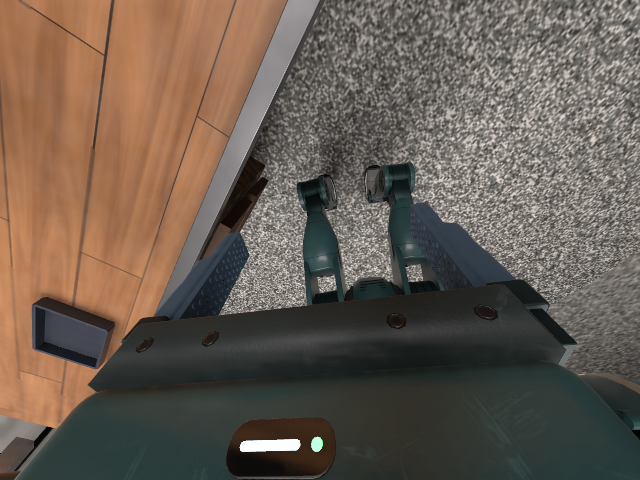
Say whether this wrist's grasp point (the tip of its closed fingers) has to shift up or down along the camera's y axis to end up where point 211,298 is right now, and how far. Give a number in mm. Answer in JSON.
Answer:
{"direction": "down", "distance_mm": 35}

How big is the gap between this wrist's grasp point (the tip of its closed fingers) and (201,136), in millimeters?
294

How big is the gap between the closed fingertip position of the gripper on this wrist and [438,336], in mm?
108

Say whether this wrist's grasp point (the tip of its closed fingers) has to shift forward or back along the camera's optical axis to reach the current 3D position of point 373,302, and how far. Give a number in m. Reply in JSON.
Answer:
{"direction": "back", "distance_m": 0.089}

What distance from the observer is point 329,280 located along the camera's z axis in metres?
1.596

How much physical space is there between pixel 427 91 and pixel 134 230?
3.911 feet

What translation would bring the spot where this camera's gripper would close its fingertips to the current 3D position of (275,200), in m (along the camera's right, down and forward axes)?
(-0.256, -0.220, 1.149)

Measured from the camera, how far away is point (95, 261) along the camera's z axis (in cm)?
46.7

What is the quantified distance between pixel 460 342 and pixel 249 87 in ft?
1.180

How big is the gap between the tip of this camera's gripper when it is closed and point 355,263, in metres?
1.387

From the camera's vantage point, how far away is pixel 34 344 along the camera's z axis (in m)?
0.581

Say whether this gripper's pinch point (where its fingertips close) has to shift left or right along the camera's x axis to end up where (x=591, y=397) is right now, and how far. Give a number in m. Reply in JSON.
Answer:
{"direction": "right", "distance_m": 0.042}

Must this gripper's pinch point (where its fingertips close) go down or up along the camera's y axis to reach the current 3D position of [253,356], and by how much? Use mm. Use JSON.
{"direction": "down", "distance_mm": 34}

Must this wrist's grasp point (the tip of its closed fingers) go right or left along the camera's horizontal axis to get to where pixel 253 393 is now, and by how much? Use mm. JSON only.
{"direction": "left", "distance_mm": 16}

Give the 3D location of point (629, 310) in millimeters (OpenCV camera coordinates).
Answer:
(2218, 505, 1635)

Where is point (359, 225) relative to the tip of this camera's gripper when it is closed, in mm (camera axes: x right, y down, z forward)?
(234, -81, 1211)

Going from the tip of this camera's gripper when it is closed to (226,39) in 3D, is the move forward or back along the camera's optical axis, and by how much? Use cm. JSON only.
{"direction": "forward", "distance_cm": 12.5}

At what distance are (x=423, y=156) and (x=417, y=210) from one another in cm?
118.9

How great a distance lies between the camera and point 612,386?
0.230 metres

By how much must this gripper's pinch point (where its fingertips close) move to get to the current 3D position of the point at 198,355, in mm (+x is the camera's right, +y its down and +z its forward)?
(-34, 36, -93)
